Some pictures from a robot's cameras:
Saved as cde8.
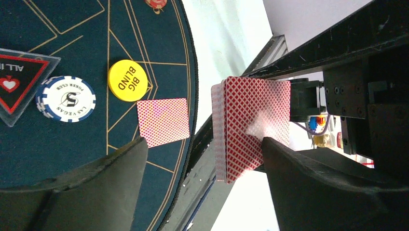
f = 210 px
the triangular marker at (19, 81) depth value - 6.7in
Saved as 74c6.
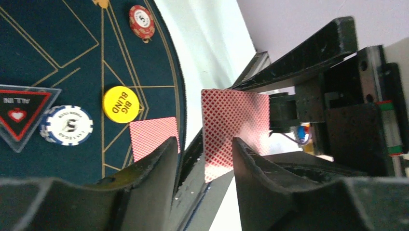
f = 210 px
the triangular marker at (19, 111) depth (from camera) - 7.6in
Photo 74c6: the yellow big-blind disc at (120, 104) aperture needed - 2.0in
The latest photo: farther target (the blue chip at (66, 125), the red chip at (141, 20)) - The red chip
